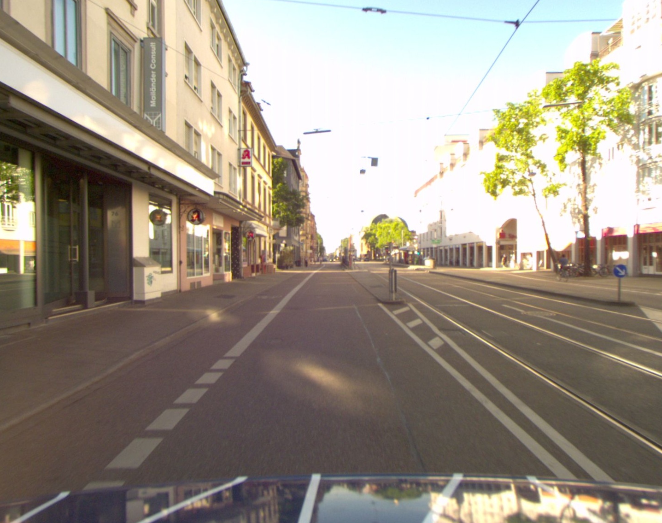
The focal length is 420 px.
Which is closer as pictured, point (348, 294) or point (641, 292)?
point (348, 294)

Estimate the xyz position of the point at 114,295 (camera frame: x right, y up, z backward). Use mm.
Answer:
(-5982, -938, -11342)

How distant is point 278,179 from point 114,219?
33.6 metres

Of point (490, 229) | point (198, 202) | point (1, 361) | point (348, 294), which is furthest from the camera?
point (490, 229)

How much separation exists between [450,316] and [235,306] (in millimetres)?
6639

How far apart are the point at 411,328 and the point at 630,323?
556cm

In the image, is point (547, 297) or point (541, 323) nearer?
point (541, 323)

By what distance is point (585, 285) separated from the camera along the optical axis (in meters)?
25.5

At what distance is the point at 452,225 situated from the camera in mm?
69733

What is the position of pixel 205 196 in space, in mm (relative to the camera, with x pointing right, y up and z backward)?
(-4501, 2319, -14838)

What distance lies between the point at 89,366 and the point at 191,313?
5.31 metres

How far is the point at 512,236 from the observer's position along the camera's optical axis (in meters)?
51.9

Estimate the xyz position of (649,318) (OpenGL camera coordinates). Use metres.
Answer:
(8.37, -1.50, -11.34)

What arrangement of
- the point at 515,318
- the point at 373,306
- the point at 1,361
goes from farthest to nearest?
the point at 373,306 > the point at 515,318 > the point at 1,361

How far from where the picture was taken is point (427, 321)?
10780mm

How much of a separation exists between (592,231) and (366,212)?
59.3 ft

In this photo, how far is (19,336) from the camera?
24.0 ft

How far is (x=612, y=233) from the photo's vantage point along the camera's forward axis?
31160 mm

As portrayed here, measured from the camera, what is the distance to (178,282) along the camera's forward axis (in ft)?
49.3

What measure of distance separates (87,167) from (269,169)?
28639 millimetres

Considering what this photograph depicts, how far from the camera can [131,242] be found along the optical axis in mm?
11530

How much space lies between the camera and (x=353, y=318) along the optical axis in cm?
1139

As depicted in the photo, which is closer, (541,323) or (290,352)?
(290,352)
